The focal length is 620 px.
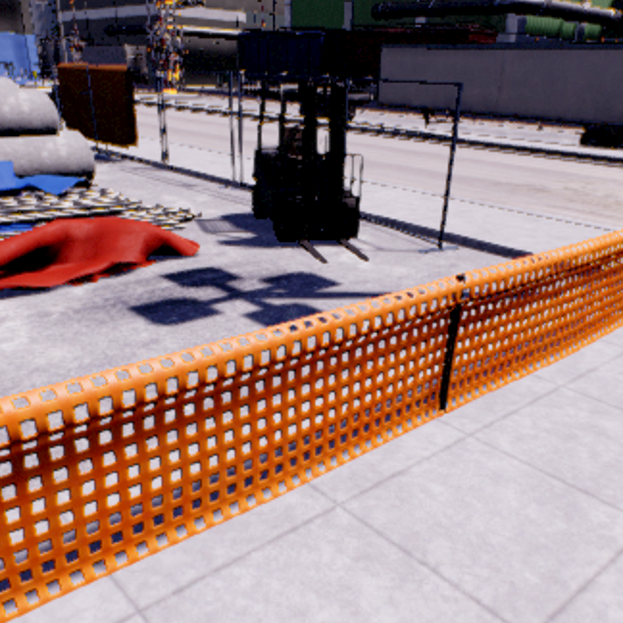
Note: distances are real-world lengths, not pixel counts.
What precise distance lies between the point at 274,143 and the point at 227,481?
22950mm

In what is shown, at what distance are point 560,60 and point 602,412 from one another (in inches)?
1020

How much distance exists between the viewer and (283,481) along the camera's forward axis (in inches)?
143

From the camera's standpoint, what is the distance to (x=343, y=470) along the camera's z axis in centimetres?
376

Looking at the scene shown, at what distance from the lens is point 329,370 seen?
358cm

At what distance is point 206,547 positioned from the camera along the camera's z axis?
3060 mm

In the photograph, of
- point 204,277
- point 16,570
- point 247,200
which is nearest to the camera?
point 16,570

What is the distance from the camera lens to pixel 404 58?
1306 inches

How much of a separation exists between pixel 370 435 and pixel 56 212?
7573mm

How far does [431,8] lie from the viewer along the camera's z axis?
156 ft

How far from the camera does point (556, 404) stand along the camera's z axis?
184 inches

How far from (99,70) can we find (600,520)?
17.9m

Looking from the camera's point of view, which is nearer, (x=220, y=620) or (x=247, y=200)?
(x=220, y=620)

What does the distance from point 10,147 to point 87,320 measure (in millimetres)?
8064

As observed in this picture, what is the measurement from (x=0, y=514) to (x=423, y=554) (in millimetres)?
2011

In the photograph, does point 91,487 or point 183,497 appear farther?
point 91,487

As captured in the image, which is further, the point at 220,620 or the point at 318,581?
the point at 318,581

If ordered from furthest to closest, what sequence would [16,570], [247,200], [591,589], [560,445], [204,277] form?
[247,200] → [204,277] → [560,445] → [591,589] → [16,570]

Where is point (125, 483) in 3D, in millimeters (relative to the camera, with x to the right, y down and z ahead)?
(-885, 832, 2851)

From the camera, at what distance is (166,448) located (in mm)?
2955

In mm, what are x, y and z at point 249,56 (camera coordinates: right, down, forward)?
(-5496, -21848, 58864)

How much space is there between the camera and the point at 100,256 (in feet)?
26.5

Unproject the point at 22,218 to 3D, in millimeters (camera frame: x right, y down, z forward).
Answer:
(-4200, -1266, 9331)
